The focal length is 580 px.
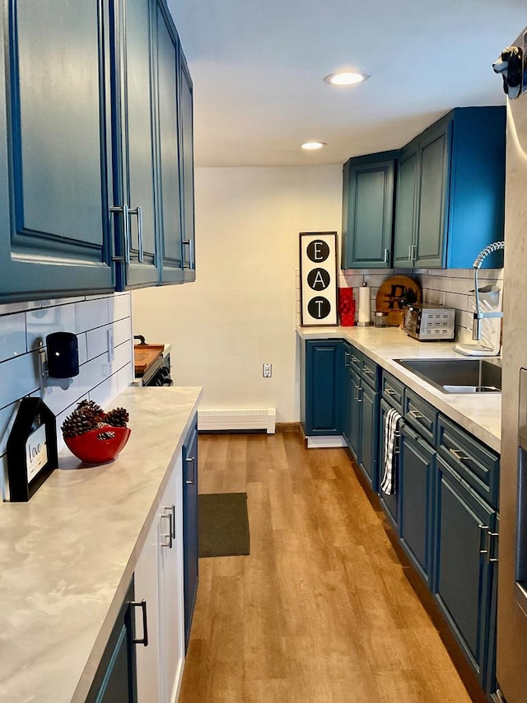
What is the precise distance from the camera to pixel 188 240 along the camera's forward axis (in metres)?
2.54

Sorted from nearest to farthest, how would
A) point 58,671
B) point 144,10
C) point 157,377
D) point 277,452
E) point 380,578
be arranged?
1. point 58,671
2. point 144,10
3. point 380,578
4. point 157,377
5. point 277,452

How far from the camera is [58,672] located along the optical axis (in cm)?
72

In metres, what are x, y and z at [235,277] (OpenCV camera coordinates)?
(-0.24, -0.62, 4.92)

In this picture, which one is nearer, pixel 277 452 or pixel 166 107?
pixel 166 107

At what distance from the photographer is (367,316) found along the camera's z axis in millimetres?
4781

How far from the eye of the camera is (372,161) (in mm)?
4309

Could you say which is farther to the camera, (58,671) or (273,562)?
(273,562)

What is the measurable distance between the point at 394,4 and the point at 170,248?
1.07 metres

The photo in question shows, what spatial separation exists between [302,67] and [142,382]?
5.13 ft

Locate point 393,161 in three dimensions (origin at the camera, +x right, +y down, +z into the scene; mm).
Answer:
(932, -1361, 4195)

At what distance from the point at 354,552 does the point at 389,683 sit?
930 millimetres

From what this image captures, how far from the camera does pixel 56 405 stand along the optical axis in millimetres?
1591

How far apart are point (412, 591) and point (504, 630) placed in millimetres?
1177

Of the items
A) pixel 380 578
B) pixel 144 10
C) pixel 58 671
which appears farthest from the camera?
pixel 380 578

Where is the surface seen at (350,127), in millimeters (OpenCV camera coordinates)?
(522, -1346, 3510)

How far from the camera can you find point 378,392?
332 centimetres

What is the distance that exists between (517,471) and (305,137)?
292cm

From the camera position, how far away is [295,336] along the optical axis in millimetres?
4984

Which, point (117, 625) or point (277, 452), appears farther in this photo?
point (277, 452)

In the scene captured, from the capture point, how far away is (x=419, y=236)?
371cm

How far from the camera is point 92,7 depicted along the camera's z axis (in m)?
1.11

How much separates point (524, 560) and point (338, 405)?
124 inches
